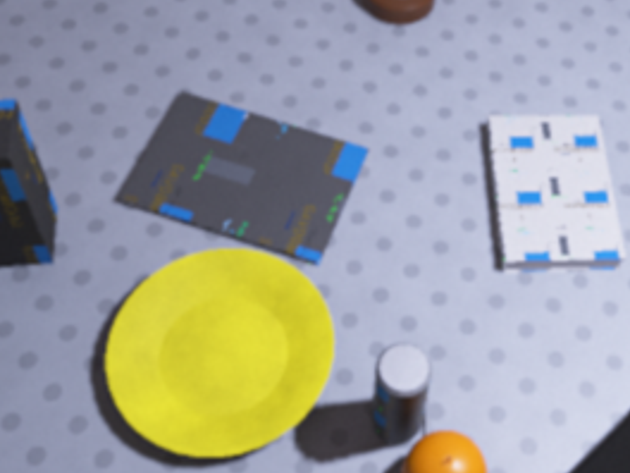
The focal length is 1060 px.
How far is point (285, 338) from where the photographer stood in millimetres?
1168

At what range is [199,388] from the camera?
1.14m

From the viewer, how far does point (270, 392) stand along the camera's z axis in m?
1.14

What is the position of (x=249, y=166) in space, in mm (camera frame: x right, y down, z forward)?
(-76, -83, 1270)

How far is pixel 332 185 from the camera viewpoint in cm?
125.6

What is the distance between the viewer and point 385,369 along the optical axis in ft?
3.30

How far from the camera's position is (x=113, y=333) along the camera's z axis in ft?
3.78

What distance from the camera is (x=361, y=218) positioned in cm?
124.5

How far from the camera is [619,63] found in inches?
53.48

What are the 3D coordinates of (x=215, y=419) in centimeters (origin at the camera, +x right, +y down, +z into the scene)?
(-9.6, 18.1, 112.4)

